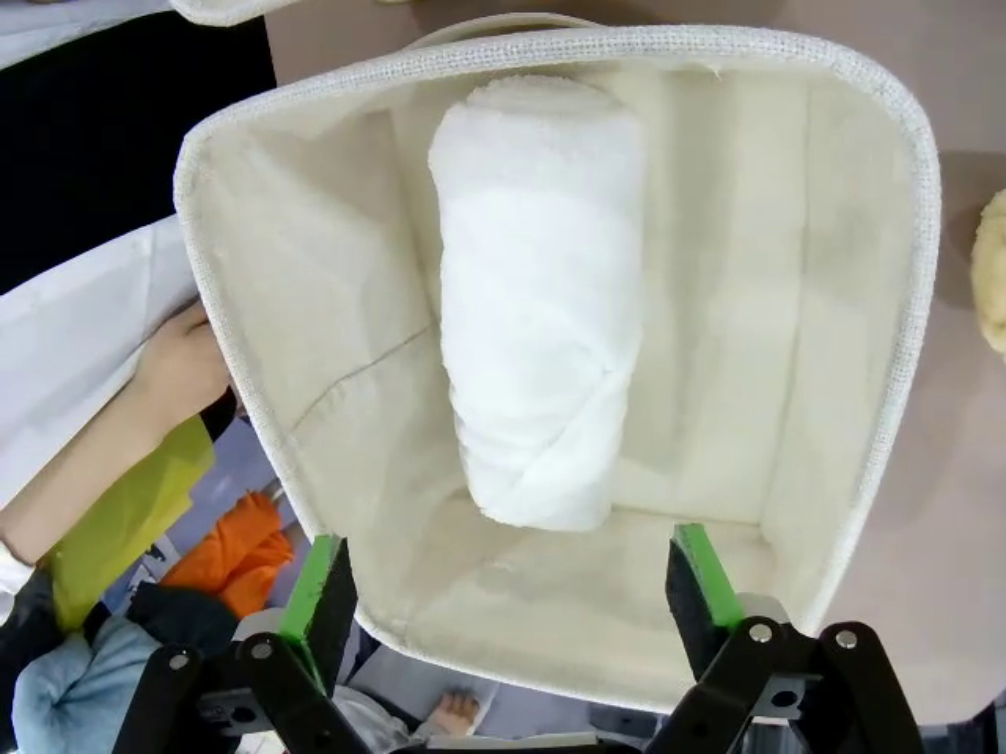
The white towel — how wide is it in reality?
My estimate is 8.3 centimetres.
